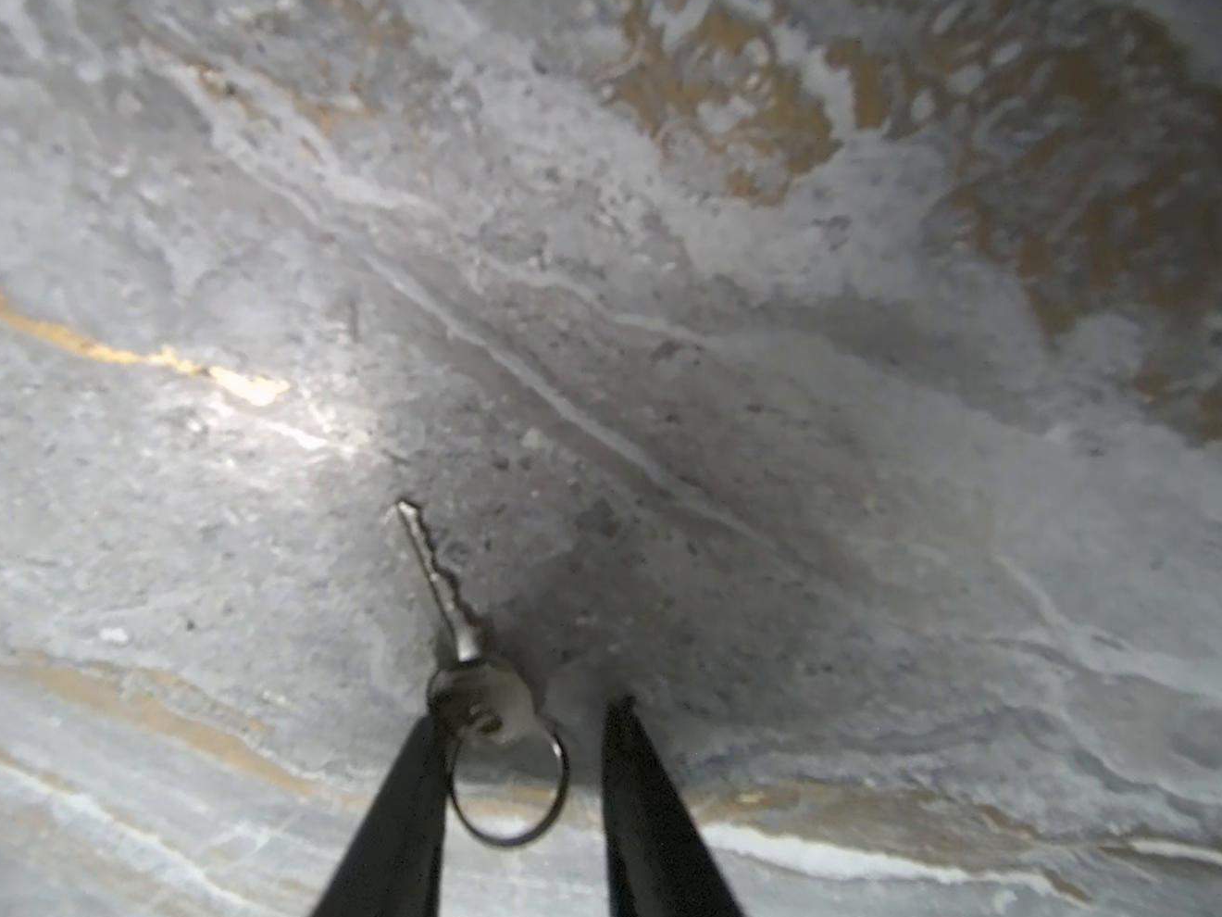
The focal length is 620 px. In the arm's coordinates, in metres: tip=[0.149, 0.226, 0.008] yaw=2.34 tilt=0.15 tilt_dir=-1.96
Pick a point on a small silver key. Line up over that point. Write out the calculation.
Small silver key: at (437, 577)
Going straight down, the gripper lands at: (519, 740)
Offset right in the picture ≈ -0.011 m
Offset up in the picture ≈ 0.027 m
Picture right, in the arm's axes = (cos(yaw), sin(yaw)) = (cos(2.34), sin(2.34)) = (-0.696, 0.718)
Picture up, in the arm's axes = (-sin(yaw), cos(yaw)) = (-0.718, -0.696)
Move = offset right × picture right + offset up × picture up = -0.011 × (-0.696, 0.718) + 0.027 × (-0.718, -0.696) = (-0.012, -0.027) m
Goal = tip + move = (0.149, 0.226) + (-0.012, -0.027) = (0.137, 0.199) m
Length of the move = √((-0.012)² + (-0.027)²) = 0.030 m
Already lined up (within 0.02 m)? 0.030 ≥ 0.02, so no
